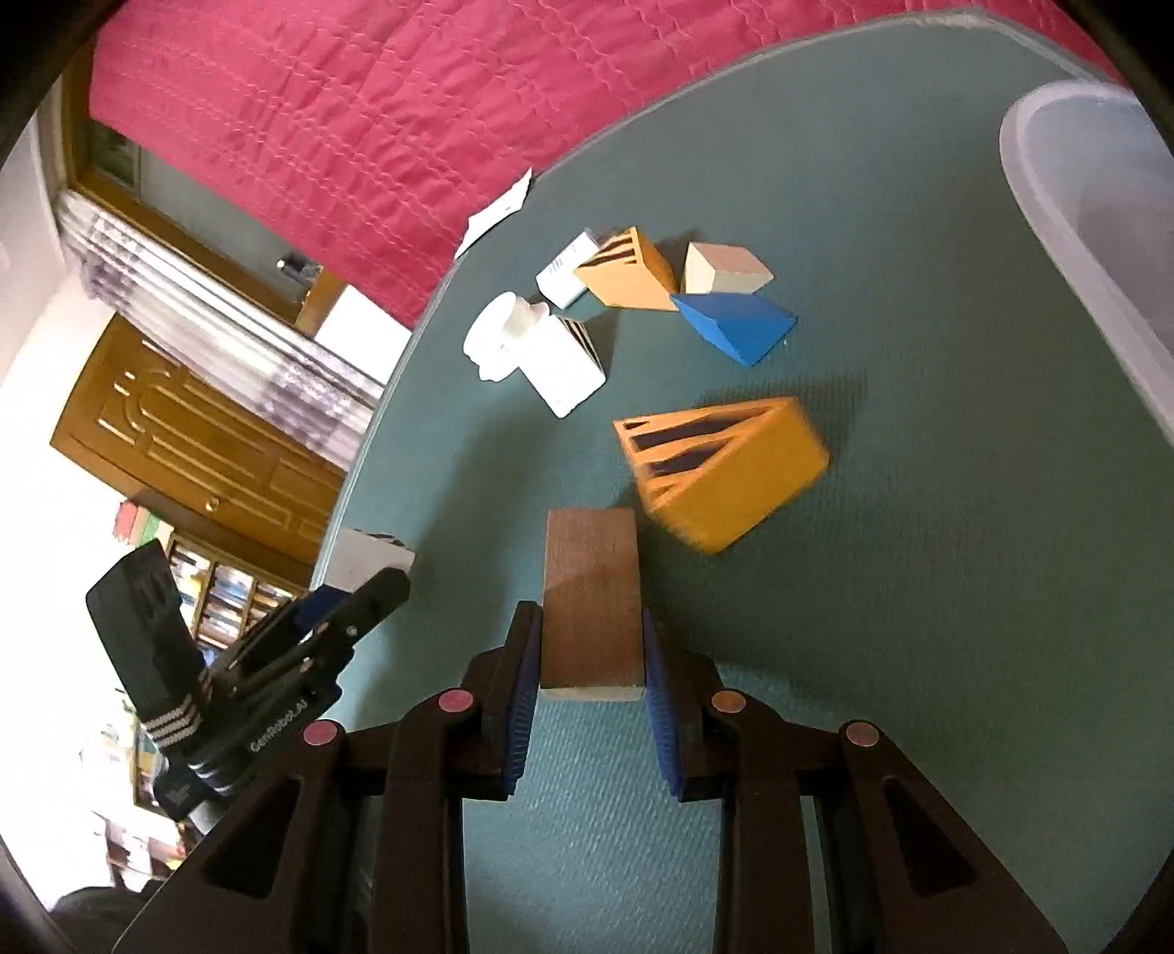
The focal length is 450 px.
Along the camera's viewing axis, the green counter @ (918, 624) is 7.6 centimetres out.
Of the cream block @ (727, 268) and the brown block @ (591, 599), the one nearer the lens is the brown block.
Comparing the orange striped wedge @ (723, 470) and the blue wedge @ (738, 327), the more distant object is the blue wedge.
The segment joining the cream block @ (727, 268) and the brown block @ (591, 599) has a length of 12.5 centimetres.
